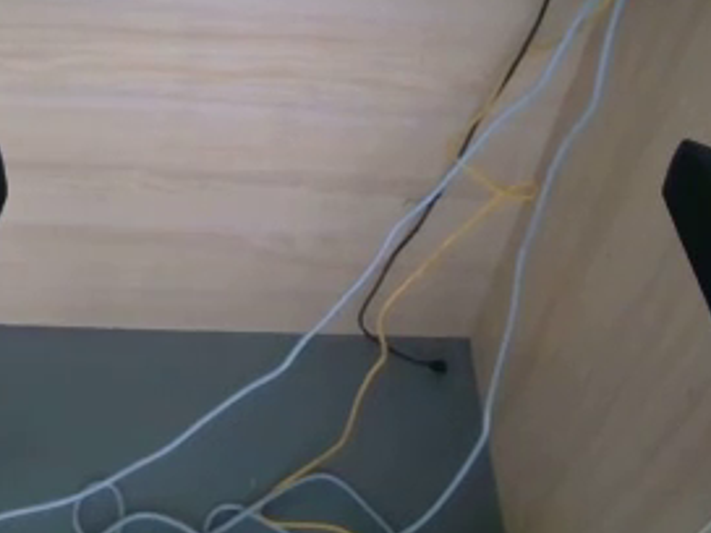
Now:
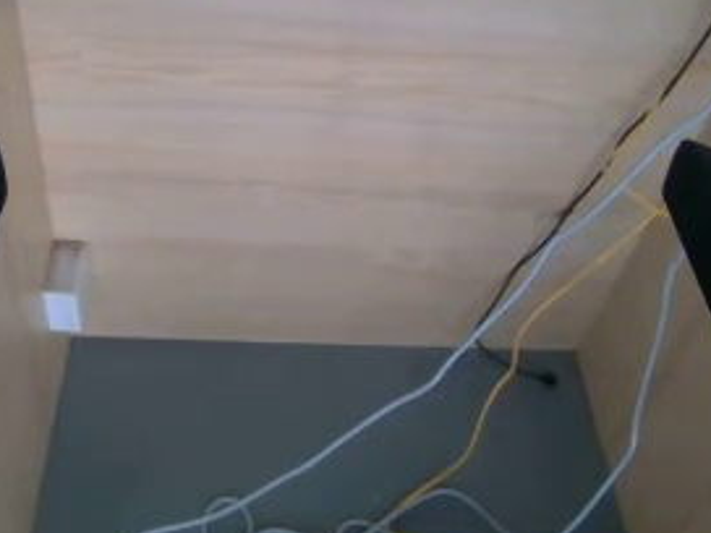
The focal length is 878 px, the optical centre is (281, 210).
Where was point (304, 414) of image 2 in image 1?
[187, 398]
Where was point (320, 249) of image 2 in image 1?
[194, 234]
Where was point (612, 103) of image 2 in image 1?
[459, 85]
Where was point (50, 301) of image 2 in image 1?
out of view
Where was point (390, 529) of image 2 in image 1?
[261, 513]
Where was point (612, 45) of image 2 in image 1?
[449, 27]
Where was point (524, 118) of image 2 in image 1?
[374, 101]
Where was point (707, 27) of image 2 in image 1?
[540, 8]
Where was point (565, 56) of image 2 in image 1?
[404, 38]
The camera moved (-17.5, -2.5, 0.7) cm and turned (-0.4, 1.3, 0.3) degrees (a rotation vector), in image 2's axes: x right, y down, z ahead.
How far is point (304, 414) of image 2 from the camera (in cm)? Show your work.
Match in image 1: (187, 398)
Lens distortion: small
Without the rotation = (187, 398) rotated by (0.4, -1.3, -0.3) degrees = (168, 393)
Shift in x = 168 − 304 = -136 px
Pixels from centre = 168 − 281 = -113 px
Depth = (focal length × move right − pixels from centre × move ahead) / shift = (878 × (-17.5) − (-113) × 0.7) / (-136) = (-15365 − (-79.1)) / (-136) = -15285.9 / (-136) = 112.4 cm
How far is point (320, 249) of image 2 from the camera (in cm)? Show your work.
Match in image 1: (194, 234)
Lens distortion: small
Without the rotation = (194, 234) rotated by (0.4, -1.3, -0.3) degrees = (174, 228)
Shift in x = 174 − 320 = -146 px
Pixels from centre = 174 − 281 = -107 px
Depth = (focal length × move right − pixels from centre × move ahead) / shift = (878 × (-17.5) − (-107) × 0.7) / (-146) = (-15365 − (-74.9)) / (-146) = -15290.1 / (-146) = 104.7 cm
